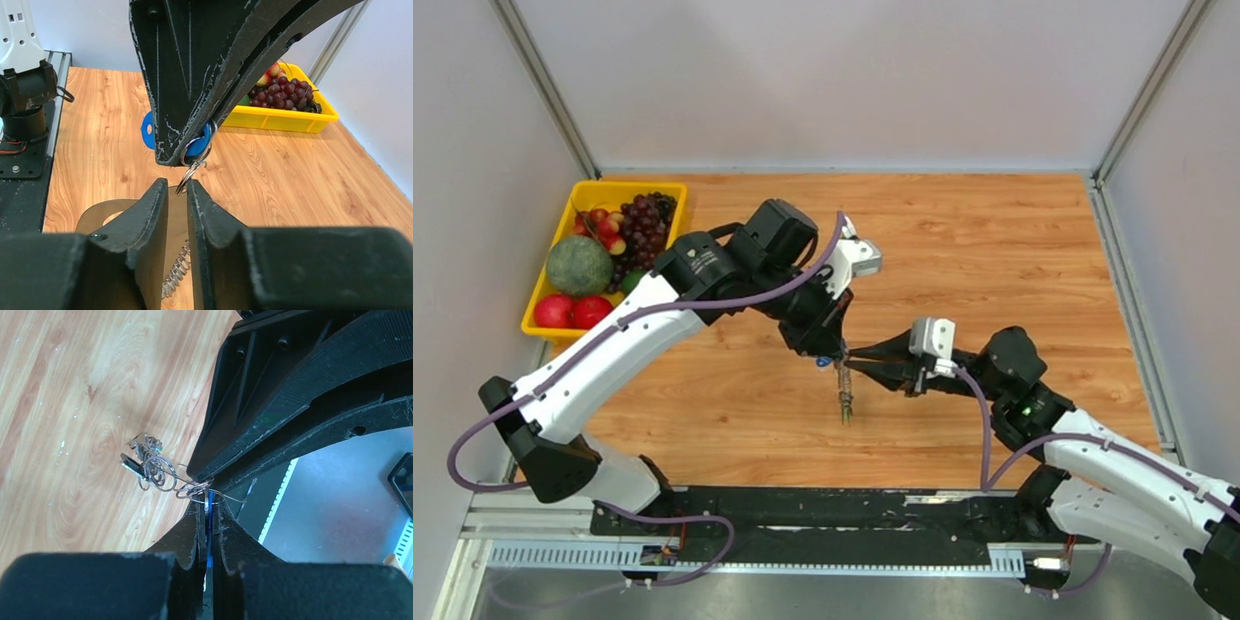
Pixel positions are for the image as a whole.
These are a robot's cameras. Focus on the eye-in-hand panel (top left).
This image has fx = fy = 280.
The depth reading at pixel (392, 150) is 69.4 cm.
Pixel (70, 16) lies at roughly 61.6 cm from the camera.
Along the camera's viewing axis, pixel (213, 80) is 11.1 cm out.
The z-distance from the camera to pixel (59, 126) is 49.4 cm.
